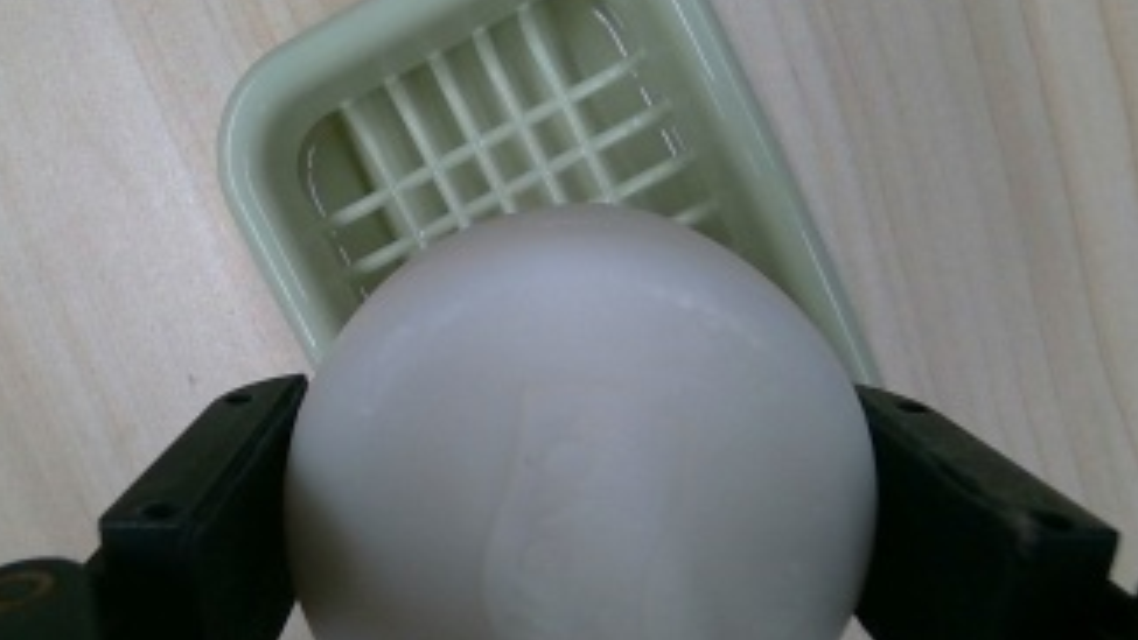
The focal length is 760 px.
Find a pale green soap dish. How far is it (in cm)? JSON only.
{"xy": [526, 85], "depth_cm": 13.7}
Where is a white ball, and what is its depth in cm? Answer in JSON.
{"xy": [583, 480], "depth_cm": 7.1}
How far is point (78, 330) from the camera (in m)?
0.160
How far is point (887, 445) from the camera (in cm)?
8.2
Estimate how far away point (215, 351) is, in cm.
16.0
